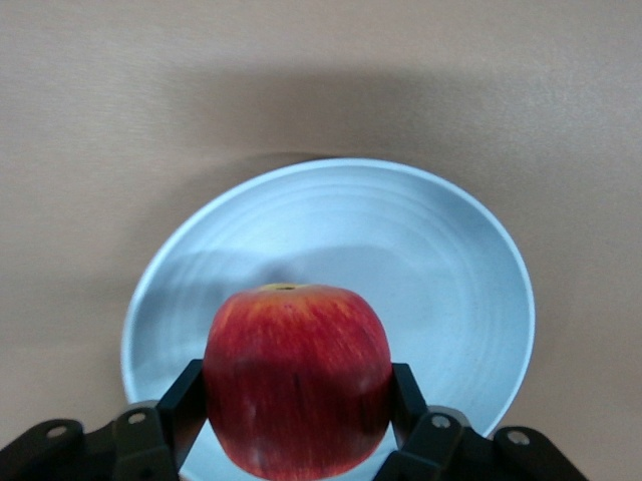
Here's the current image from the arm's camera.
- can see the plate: Y.
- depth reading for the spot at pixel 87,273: 7.3 inches.
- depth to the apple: 4.8 inches.
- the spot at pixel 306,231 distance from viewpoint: 7.2 inches.
